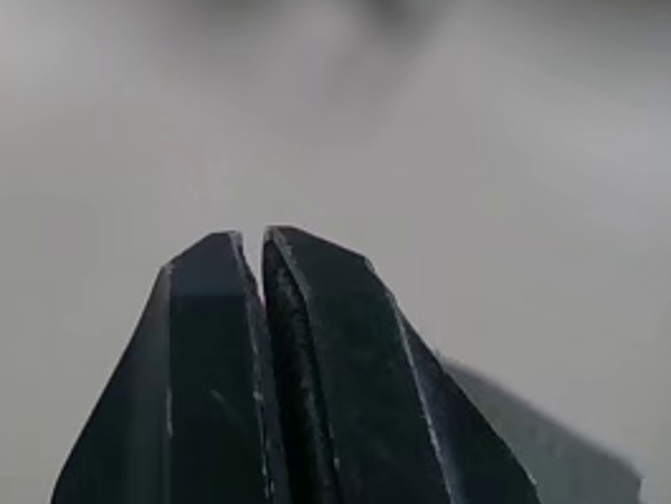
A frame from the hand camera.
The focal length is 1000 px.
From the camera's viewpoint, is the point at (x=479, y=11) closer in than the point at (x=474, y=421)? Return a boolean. false
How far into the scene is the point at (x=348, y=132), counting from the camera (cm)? 25.8 cm
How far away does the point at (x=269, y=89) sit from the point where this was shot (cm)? 26.6 cm
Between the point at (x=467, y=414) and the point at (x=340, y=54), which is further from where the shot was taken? the point at (x=340, y=54)
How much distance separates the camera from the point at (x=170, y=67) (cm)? 26.6 cm
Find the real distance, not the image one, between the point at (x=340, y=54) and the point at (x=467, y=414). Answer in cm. 21.8 cm
